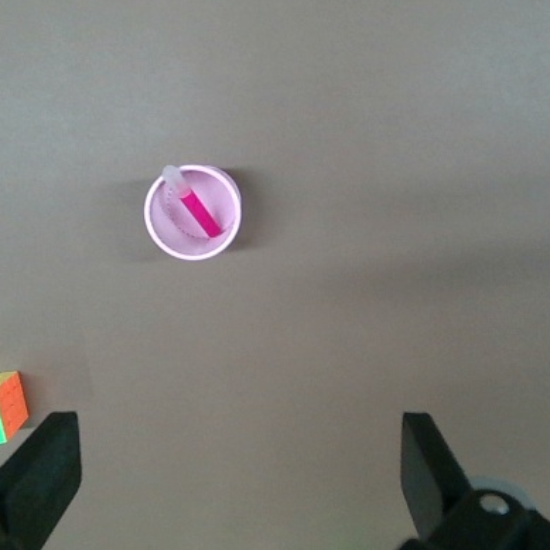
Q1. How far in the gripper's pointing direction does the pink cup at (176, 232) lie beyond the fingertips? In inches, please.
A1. 16.9 inches ahead.

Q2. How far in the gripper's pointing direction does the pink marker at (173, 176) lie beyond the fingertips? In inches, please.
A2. 13.5 inches ahead.

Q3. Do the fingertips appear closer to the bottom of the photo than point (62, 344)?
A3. Yes.

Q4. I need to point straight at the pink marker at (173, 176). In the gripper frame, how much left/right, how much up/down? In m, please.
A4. The gripper should go 0.083 meters to the left and 0.090 meters up.

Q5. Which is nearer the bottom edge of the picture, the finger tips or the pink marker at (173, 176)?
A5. The finger tips are closer to the bottom edge than the pink marker at (173, 176).

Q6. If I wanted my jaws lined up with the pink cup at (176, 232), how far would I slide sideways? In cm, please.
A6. 9.7 centimeters to the left.

